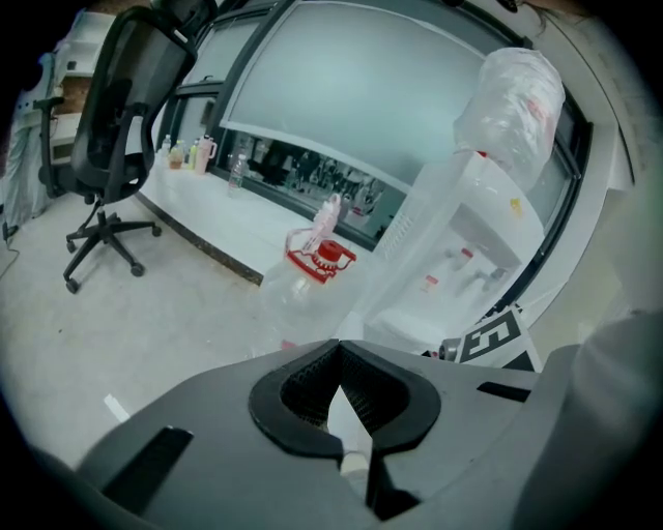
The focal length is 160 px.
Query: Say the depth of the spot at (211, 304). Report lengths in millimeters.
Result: Roughly 596 millimeters.
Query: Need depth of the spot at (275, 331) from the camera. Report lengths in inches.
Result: Roughly 15.7 inches.
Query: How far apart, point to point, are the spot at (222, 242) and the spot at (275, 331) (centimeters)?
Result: Roughly 64.5 centimeters.
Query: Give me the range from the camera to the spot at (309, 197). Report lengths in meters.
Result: Roughly 1.018 meters.
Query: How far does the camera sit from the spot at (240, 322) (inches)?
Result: Roughly 23.9 inches.
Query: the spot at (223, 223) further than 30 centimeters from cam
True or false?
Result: True.
